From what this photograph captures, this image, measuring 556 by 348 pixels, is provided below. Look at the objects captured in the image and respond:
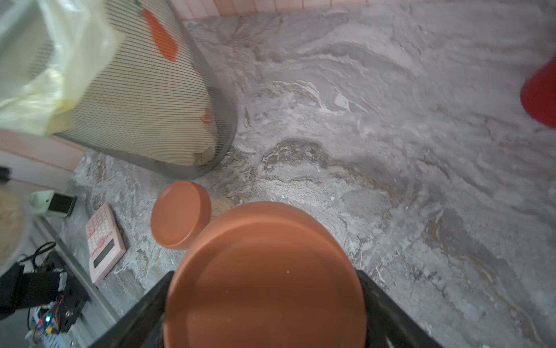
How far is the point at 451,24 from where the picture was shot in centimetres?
31.8

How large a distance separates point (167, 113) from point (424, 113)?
14.85 inches

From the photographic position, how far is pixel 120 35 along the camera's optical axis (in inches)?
6.51

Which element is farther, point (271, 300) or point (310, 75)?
point (310, 75)

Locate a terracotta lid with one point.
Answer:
(180,213)

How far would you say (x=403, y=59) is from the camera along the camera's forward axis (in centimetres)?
32.8

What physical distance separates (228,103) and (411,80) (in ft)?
1.068

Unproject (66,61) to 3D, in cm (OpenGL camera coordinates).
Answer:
(-15.9, 8.2, -15.4)

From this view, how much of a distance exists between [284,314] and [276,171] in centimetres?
27.1

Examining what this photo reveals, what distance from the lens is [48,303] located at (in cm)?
41.0

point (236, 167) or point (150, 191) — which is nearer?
point (236, 167)

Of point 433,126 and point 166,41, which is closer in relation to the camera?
point 166,41

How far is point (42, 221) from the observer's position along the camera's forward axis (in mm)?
548

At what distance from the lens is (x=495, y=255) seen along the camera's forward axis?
0.702 ft

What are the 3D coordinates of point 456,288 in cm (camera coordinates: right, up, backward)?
(21.2, -12.1, -21.5)

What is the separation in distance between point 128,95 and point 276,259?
0.256m

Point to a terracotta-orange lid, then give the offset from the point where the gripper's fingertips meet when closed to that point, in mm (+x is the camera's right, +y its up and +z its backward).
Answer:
[264, 288], offset (-1, 7, 17)

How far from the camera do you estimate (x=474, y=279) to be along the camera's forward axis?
0.698 feet

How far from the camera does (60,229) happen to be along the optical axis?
513 mm
